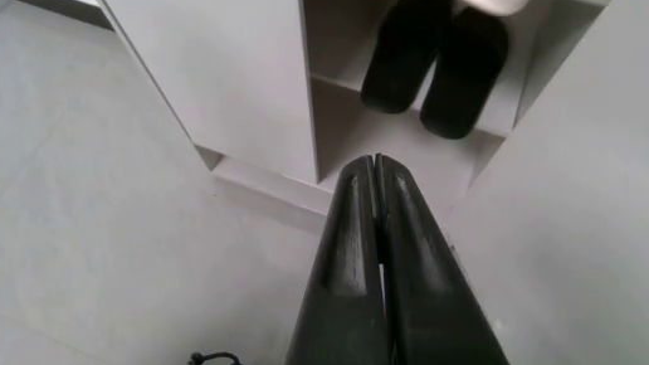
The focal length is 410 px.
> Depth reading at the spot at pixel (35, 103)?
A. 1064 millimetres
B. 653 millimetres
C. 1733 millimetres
A. 1064 millimetres
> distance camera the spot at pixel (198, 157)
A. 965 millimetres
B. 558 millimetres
A. 965 millimetres
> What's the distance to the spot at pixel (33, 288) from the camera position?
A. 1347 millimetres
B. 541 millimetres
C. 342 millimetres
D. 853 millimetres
D. 853 millimetres
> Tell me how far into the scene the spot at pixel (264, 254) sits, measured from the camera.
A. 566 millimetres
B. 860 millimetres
B. 860 millimetres
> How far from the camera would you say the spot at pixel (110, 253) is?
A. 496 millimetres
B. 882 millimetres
B. 882 millimetres
